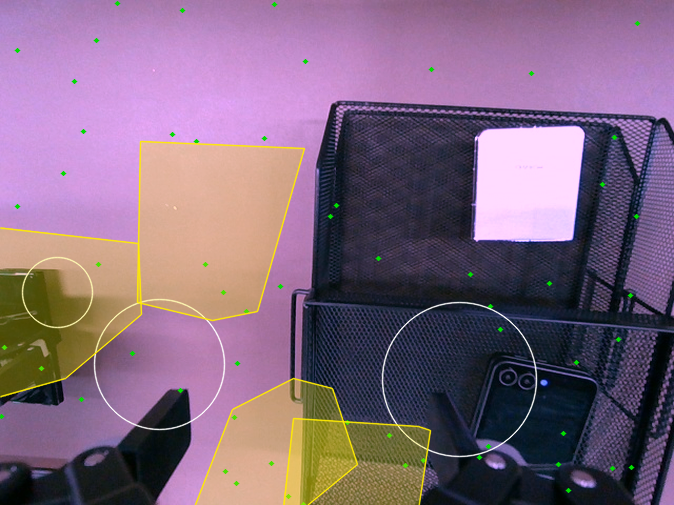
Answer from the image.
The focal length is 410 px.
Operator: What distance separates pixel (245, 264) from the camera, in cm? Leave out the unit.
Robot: 42.3
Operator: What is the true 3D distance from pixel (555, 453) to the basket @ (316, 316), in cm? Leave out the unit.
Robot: 19.3
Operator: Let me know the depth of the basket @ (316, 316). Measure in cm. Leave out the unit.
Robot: 28.4
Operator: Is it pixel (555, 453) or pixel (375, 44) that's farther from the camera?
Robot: pixel (375, 44)
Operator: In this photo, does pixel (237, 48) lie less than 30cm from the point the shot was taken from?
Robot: no
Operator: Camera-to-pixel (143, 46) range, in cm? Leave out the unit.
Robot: 38.8
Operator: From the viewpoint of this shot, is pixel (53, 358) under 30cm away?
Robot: no
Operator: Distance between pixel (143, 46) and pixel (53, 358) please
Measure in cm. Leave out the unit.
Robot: 34.8
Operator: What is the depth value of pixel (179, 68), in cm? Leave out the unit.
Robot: 38.9
